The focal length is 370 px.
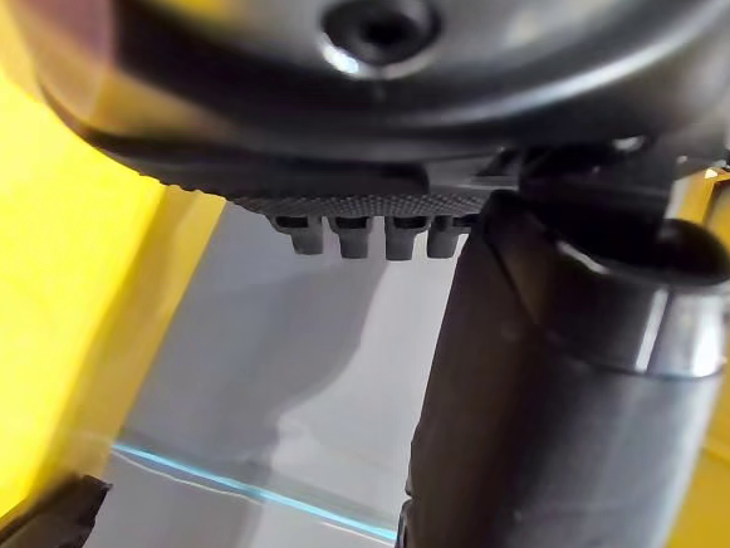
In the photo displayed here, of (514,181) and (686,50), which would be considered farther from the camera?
(514,181)

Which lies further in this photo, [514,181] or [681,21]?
[514,181]

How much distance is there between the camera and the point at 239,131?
50 mm

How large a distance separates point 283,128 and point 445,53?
22 mm

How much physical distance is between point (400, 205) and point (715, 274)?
0.174ft

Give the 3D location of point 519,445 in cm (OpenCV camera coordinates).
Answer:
(2.0, 2.3, 4.8)

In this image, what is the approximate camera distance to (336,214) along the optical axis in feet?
0.29

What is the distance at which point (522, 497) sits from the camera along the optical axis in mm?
49

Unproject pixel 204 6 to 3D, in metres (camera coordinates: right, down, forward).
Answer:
(-0.017, -0.029, 0.042)

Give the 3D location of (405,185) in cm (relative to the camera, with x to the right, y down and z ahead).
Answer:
(0.7, -1.5, 6.6)

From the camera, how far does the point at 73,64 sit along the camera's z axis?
48 mm

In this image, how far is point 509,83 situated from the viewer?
4.4 cm

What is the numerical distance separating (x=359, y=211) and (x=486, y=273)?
38 mm

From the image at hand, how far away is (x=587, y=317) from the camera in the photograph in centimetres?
4.3

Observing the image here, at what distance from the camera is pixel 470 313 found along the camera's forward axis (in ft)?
0.20

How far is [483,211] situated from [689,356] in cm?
3.5

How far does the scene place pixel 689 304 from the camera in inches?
1.59

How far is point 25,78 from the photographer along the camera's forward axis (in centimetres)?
15.9
